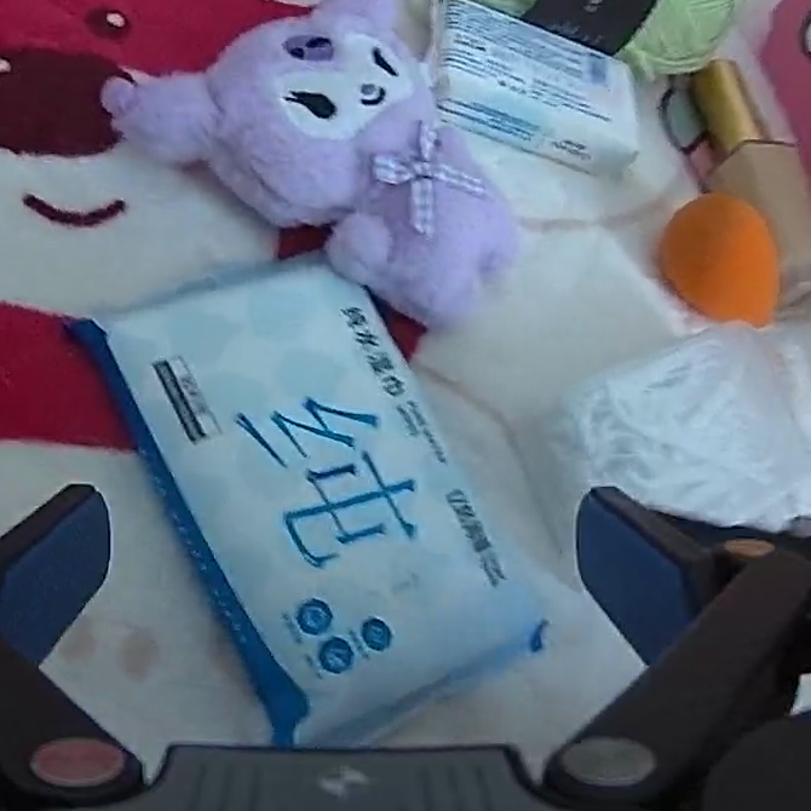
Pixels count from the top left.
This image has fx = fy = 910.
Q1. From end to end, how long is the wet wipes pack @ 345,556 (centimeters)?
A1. around 11.5 cm

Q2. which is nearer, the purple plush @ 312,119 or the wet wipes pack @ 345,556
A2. the wet wipes pack

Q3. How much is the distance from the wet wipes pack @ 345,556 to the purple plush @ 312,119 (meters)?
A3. around 0.113 m

